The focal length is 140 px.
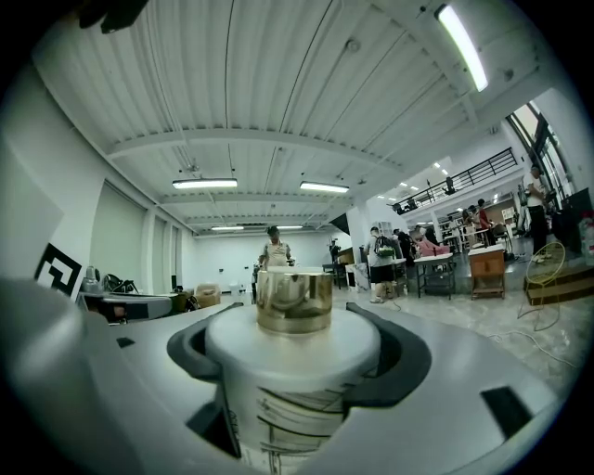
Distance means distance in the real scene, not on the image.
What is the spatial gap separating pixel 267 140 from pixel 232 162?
92.8 centimetres

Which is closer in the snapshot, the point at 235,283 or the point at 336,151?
the point at 336,151

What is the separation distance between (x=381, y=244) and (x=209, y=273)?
19.628ft

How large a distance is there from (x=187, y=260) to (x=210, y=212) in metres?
2.096

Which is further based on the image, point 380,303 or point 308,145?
point 380,303

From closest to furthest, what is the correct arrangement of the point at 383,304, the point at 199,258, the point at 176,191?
the point at 383,304 < the point at 176,191 < the point at 199,258

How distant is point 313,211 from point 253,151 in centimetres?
342.5

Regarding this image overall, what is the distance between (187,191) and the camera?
2.766 m

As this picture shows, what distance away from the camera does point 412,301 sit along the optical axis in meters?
2.069

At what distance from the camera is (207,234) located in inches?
210.41

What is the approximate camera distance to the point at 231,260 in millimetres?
5412

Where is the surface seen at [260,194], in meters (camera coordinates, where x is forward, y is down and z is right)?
(3.479, -1.064, -0.892)

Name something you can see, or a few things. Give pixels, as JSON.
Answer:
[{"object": "gold cap", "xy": [293, 301]}, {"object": "container", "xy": [290, 380]}]

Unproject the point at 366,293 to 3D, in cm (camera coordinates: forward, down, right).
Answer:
(330.6, 152.7, 186.9)

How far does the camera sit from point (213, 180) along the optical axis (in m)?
2.129

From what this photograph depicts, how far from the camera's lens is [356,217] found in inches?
178.69

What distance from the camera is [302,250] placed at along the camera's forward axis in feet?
19.466

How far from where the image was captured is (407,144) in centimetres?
193.8
